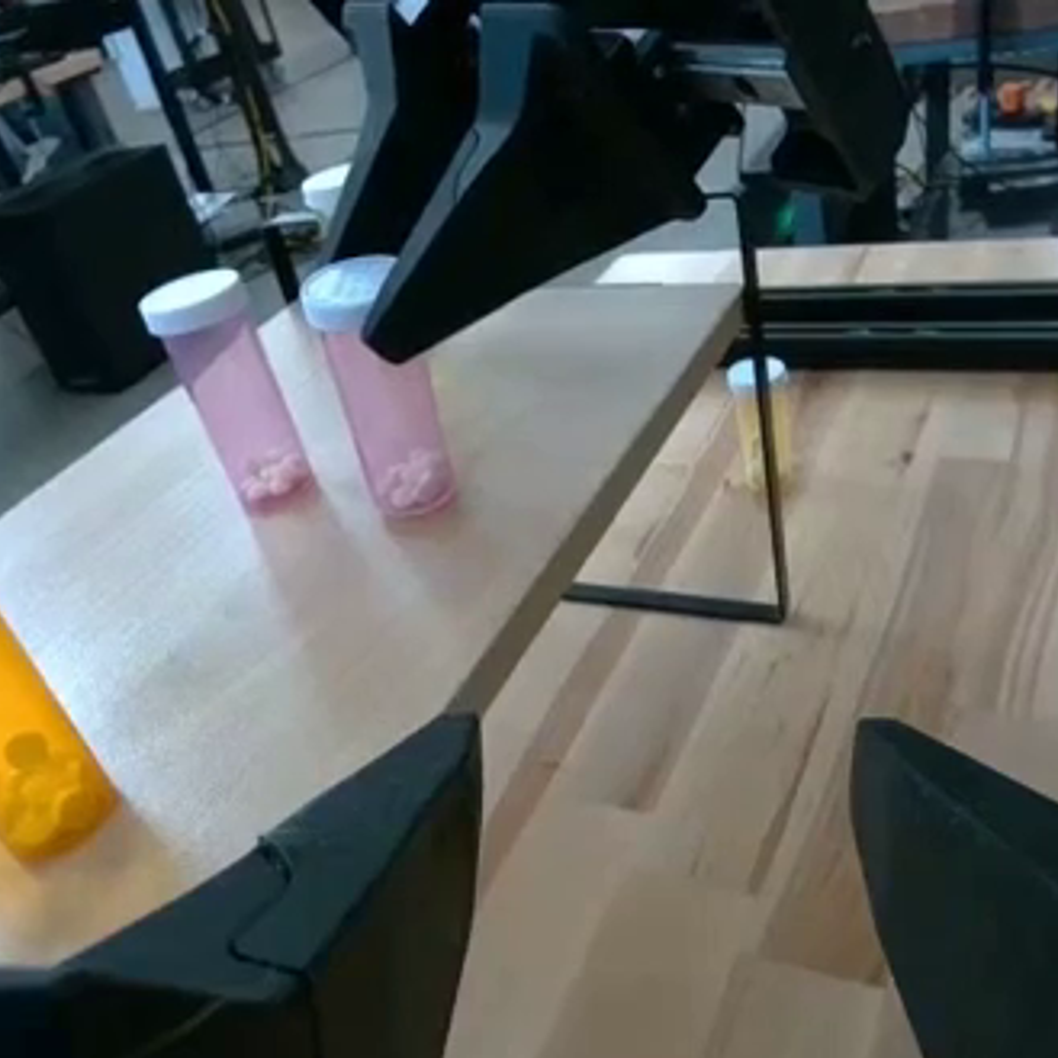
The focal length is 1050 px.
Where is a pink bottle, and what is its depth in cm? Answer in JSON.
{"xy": [194, 307], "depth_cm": 26.2}
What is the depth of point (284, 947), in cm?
6.0
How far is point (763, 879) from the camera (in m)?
0.338
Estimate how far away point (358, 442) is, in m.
0.264
